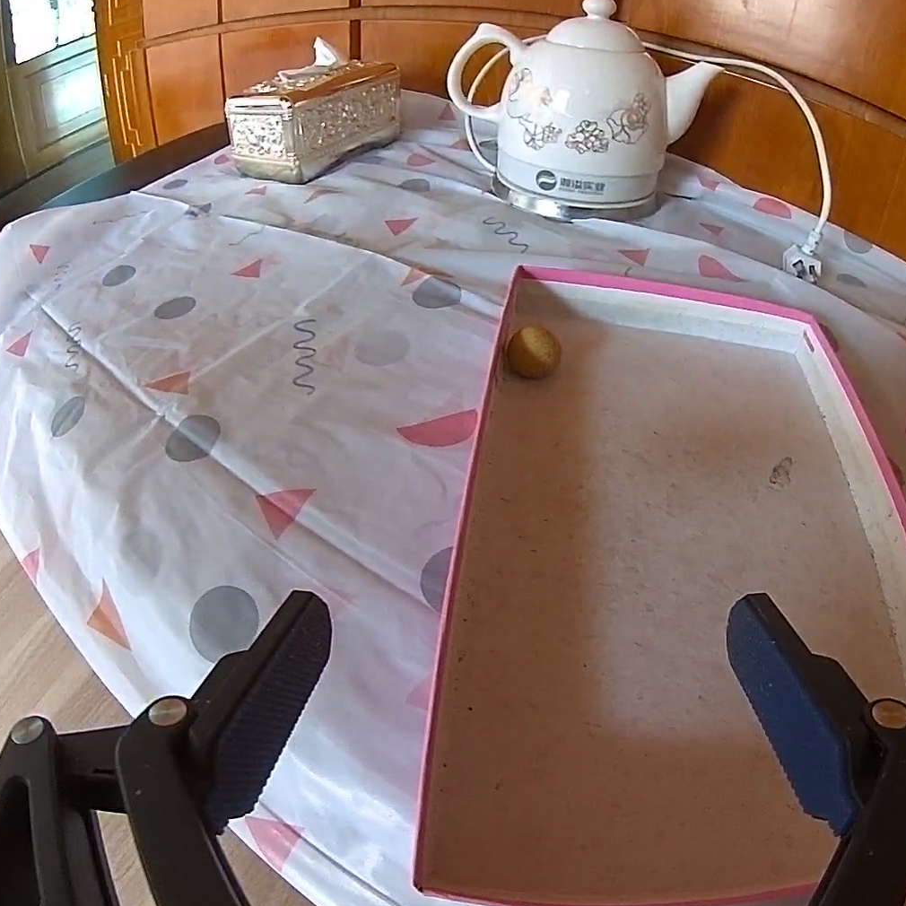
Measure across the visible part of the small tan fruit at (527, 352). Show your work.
Actual size ≈ 2.7 cm
Endpoints: (504, 352), (561, 352)
Apparent size = 561 - 504 = 57 px
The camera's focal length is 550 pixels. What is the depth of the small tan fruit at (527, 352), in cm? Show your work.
Depth = focal length × actual size / apparent size = 550 × 2.7 / 57 = 26.1 cm
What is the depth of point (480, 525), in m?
0.21
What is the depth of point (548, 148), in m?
0.39
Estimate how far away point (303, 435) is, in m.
0.24
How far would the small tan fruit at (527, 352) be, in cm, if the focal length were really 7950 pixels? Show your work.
Depth = focal length × actual size / apparent size = 7950 × 2.7 / 57 = 376.6 cm
